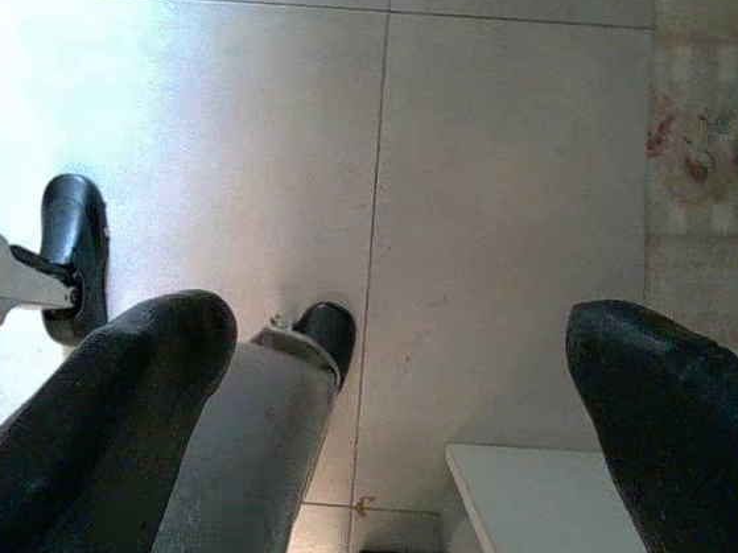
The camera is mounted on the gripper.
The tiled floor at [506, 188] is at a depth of five hundred ninety-five millimetres.
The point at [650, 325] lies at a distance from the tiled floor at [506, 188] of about five hundred thirty-five millimetres.
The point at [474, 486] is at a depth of five hundred fourteen millimetres.
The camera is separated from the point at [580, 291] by six hundred thirteen millimetres.
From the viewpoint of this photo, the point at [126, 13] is five hundred sixty-one millimetres away.
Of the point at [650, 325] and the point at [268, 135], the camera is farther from the point at [268, 135].
